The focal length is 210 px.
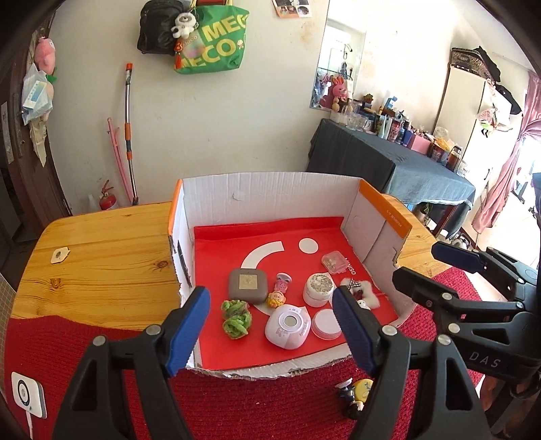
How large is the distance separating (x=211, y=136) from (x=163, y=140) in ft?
0.960

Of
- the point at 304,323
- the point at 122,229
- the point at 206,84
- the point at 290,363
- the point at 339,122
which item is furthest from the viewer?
the point at 339,122

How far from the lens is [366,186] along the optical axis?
0.297 meters

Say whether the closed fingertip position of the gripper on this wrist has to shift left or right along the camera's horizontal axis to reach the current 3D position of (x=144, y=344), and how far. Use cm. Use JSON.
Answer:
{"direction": "left", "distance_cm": 4.8}

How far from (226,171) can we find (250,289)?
115.3 cm

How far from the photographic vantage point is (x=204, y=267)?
0.910ft

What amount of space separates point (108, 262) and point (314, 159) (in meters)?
1.271

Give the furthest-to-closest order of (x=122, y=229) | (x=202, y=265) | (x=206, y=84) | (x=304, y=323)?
(x=206, y=84), (x=122, y=229), (x=202, y=265), (x=304, y=323)

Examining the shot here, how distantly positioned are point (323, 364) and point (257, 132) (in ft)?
4.011

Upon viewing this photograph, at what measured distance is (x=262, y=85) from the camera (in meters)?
0.932

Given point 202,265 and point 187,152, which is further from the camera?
point 187,152

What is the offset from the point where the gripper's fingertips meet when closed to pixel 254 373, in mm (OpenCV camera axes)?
(-15, 96, 33)

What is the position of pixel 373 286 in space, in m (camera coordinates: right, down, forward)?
(0.155, 0.077, 0.279)

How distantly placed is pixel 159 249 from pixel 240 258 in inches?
5.27

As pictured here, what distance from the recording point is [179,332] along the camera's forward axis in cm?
7.0

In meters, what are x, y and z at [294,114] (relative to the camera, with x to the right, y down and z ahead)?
(0.141, -0.729, 1.099)

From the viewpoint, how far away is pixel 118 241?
0.294 m

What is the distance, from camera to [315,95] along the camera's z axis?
1029 millimetres

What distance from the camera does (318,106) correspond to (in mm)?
1083

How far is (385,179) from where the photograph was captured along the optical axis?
0.743 meters

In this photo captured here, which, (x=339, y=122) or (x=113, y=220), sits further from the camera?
(x=339, y=122)

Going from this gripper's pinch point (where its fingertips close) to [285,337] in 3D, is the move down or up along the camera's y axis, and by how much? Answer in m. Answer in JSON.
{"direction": "down", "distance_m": 0.070}

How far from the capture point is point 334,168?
42.94 inches

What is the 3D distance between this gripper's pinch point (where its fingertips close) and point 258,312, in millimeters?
124

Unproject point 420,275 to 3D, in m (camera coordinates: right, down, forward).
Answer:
(0.099, 0.027, 0.110)

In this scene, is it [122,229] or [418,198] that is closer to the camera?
[122,229]

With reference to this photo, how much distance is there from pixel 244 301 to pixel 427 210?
6.057ft
